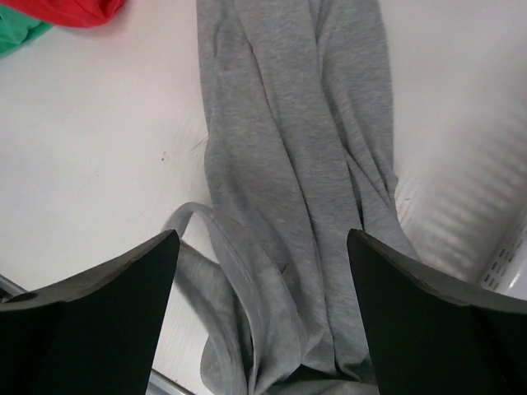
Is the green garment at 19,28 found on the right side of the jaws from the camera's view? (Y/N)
N.
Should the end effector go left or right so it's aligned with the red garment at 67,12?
Left.
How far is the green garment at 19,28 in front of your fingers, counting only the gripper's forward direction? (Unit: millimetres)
244 mm.
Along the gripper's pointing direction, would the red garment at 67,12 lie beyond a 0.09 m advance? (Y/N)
Y.
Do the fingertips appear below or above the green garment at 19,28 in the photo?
Below.
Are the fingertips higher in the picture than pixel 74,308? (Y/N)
Y.
